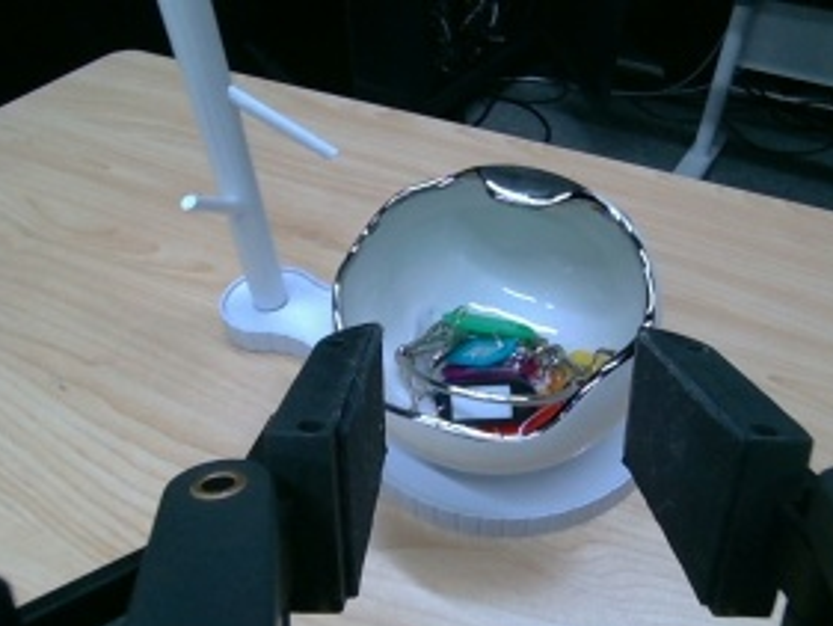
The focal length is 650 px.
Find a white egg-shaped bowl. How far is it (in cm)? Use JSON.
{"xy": [496, 238], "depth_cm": 30.8}
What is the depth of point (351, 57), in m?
1.669
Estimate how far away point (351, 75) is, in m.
1.712
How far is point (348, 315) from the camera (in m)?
0.270
